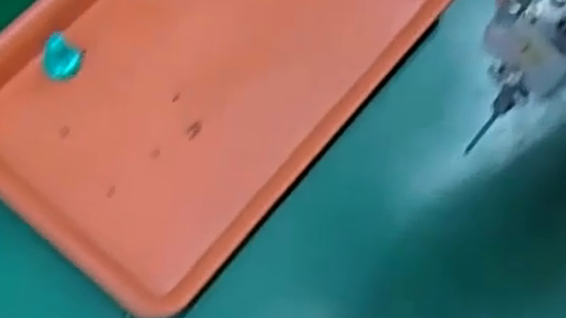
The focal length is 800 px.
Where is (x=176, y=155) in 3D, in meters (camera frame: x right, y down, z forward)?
(-0.051, -0.002, 0.381)

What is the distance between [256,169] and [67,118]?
0.312 ft

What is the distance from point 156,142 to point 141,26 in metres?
0.069

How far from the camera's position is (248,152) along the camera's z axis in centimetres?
38.2

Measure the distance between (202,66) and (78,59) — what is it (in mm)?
62

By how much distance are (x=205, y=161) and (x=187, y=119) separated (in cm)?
2.4

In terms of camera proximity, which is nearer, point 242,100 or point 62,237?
point 62,237

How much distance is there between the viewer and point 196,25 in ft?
1.358

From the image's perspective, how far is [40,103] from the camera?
37.9cm

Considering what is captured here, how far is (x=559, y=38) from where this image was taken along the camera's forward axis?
266 millimetres

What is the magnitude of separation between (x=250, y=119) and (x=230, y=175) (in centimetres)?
3.2

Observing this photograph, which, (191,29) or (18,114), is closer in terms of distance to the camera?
(18,114)

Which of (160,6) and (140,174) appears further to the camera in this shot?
(160,6)

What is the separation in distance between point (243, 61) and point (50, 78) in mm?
98

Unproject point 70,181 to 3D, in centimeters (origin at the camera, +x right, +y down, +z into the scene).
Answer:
(-10.0, 1.1, 36.8)

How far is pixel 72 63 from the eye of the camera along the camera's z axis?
391 mm

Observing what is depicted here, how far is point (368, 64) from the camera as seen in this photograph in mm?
407

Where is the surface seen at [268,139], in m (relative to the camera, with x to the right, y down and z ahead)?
(-0.007, -0.010, 0.385)

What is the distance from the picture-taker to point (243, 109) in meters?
0.392

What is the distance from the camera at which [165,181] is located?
0.374 meters

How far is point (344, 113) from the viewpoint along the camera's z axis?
380mm
